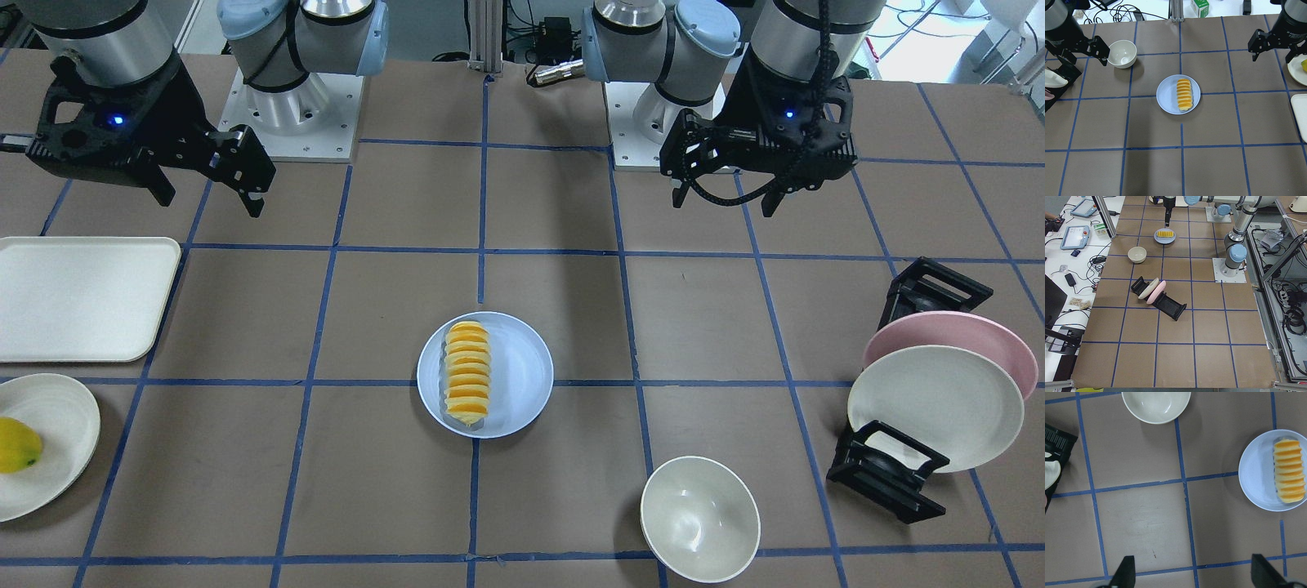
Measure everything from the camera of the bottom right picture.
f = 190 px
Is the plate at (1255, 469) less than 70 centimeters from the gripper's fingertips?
Yes
